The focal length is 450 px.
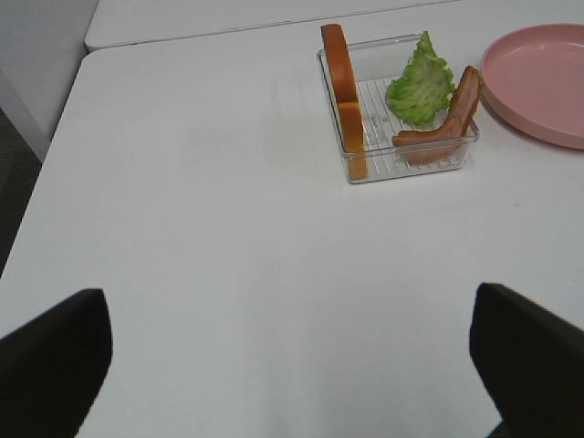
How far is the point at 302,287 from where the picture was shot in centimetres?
40.1

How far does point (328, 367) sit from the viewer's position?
35.4 cm

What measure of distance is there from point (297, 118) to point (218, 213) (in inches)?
6.54

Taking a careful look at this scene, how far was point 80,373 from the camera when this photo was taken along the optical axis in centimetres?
10.4

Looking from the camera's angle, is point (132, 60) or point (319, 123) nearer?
point (319, 123)

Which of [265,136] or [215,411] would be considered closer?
[215,411]

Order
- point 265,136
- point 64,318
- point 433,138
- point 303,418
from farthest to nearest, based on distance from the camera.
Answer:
point 265,136 → point 433,138 → point 303,418 → point 64,318

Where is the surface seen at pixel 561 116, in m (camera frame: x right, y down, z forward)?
(0.299, -0.091, 0.502)

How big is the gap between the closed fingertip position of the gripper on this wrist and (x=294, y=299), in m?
0.279

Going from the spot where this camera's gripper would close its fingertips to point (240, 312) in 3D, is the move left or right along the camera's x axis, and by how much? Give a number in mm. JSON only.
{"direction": "left", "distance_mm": 43}

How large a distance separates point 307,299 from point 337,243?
2.57 inches

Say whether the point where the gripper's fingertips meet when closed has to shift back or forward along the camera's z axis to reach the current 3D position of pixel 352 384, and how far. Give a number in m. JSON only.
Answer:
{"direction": "forward", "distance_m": 0.224}

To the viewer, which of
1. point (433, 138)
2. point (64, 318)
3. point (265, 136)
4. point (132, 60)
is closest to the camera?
point (64, 318)

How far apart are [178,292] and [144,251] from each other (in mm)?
62

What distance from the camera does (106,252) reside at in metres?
0.446

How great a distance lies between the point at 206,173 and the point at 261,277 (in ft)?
0.499

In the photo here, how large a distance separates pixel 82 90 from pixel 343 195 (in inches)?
15.98

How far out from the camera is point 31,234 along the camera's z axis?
470 millimetres

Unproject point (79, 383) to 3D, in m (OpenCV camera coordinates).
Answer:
(-0.048, 0.042, 0.104)

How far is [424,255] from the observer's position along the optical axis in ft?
1.349

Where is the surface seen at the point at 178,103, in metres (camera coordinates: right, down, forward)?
(-0.146, -0.125, 0.590)

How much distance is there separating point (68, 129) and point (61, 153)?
0.147 feet

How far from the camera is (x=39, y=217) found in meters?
0.484

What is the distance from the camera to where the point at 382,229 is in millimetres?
434

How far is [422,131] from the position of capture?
50.2 centimetres

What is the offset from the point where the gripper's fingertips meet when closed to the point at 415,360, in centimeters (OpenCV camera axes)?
(9.7, 9.4, 23.0)

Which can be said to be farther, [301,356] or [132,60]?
[132,60]
